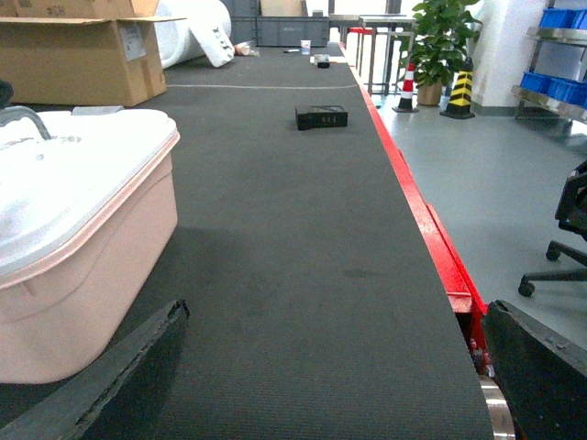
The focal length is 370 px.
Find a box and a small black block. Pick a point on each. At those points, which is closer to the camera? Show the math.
Box: pixel (101, 256), depth ≈ 31.0 cm
Small black block: pixel (321, 116), depth ≈ 96.7 cm
Comparison: 31.0 < 96.7
Closer to the camera: box
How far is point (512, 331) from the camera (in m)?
0.086
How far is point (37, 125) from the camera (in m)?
0.376
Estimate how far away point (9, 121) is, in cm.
35.0
